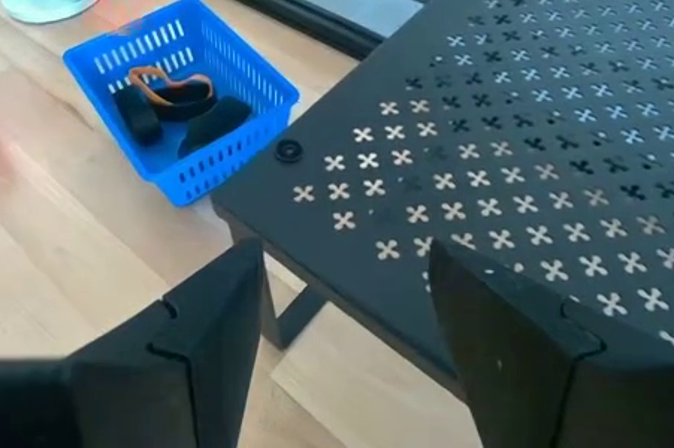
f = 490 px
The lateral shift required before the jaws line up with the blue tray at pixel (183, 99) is 11.0 centimeters to the left.
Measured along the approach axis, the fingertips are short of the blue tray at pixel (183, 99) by 28.3 centimeters.
